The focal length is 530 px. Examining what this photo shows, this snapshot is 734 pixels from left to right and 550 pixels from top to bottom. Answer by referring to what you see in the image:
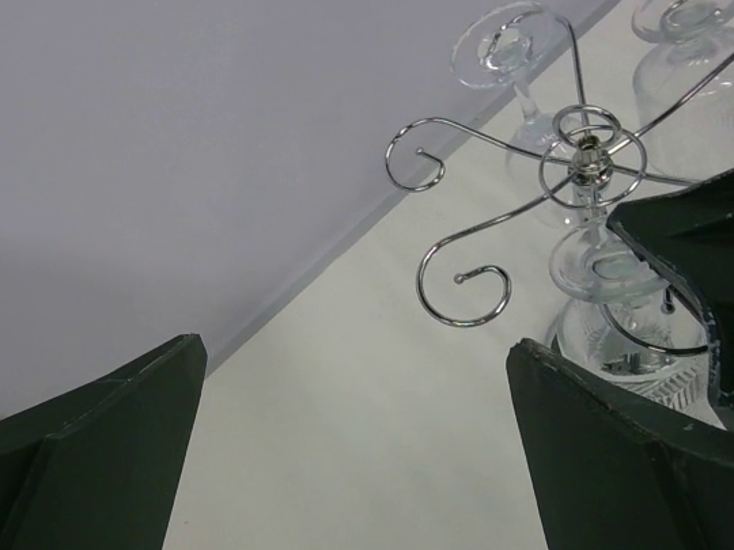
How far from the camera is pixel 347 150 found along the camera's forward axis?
0.71m

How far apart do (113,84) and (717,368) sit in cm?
54.3

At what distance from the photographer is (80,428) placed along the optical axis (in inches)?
3.26

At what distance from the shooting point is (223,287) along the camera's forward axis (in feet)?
2.41

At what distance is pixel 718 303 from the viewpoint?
17.3 cm

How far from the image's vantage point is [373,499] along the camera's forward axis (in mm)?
586

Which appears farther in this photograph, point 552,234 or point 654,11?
point 552,234

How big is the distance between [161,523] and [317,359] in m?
0.59

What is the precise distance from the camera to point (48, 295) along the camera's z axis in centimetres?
59.8

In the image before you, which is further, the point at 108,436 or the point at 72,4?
the point at 72,4

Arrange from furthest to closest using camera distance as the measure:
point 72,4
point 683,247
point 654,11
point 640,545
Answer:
1. point 72,4
2. point 654,11
3. point 683,247
4. point 640,545

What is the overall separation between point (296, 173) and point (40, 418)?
0.63 metres

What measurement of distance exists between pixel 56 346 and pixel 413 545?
1.591 ft

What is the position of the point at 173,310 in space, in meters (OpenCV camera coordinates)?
(-0.263, 0.048, 0.709)

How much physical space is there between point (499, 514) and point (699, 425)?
49.6 cm

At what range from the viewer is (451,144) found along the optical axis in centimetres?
78.8

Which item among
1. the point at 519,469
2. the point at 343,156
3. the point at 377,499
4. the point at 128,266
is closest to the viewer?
the point at 519,469

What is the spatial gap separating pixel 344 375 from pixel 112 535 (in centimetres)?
58.9

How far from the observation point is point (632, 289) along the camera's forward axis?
220 mm

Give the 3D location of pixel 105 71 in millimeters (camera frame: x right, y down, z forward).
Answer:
(-251, -196, 500)

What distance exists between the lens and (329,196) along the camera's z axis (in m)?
0.74

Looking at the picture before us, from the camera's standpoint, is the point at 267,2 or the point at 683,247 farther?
the point at 267,2

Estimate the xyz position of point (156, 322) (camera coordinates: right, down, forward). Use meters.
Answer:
(-0.284, 0.064, 0.707)
